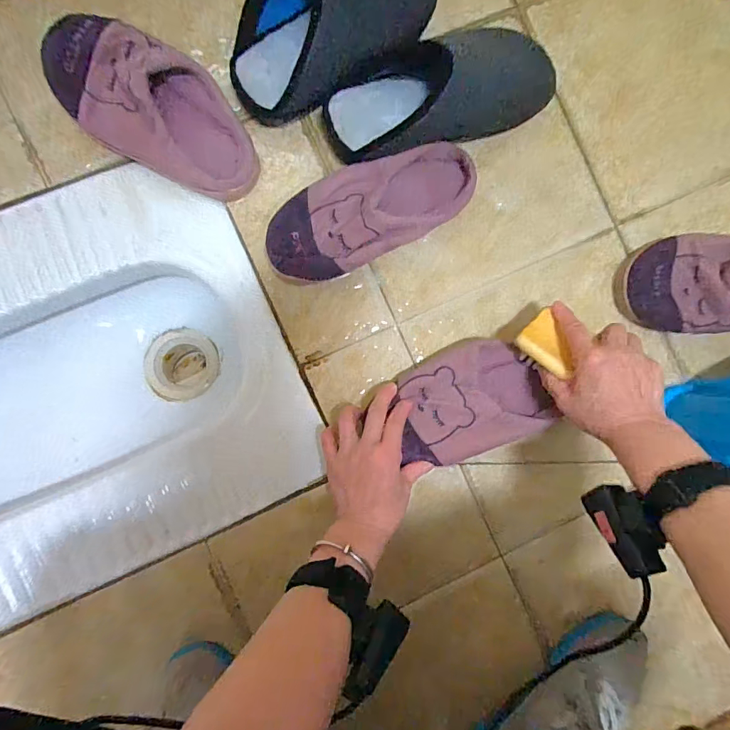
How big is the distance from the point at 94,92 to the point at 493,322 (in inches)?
19.74

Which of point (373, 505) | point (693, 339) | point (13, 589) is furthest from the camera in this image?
point (693, 339)

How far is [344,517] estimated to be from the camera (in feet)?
1.384

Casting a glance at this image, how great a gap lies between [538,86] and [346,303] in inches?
13.46

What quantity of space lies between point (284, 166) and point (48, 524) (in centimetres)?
49.1

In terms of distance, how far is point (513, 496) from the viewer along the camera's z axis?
1.712 feet

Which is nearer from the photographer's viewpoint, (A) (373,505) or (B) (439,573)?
(A) (373,505)

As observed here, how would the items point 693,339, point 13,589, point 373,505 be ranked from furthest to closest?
point 693,339, point 13,589, point 373,505

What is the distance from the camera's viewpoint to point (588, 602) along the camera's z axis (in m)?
0.505

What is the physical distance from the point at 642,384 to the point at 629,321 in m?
0.167

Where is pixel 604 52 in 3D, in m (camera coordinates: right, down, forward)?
(0.293, -0.383, 0.539)

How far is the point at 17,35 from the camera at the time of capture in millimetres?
468

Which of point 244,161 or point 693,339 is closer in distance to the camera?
point 244,161

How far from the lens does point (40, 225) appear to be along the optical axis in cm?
49.0

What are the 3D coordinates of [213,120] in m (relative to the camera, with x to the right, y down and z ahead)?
(-0.164, -0.264, 0.475)

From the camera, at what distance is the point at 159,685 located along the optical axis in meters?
0.472

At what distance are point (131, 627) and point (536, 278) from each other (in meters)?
0.610

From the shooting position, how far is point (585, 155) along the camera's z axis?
1.772ft

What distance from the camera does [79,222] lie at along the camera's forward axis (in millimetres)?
499

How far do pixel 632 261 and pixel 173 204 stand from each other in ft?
1.781

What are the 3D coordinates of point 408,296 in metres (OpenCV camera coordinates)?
(0.051, -0.081, 0.519)

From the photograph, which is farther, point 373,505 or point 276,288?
point 276,288

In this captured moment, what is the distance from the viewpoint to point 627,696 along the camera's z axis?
0.478 metres
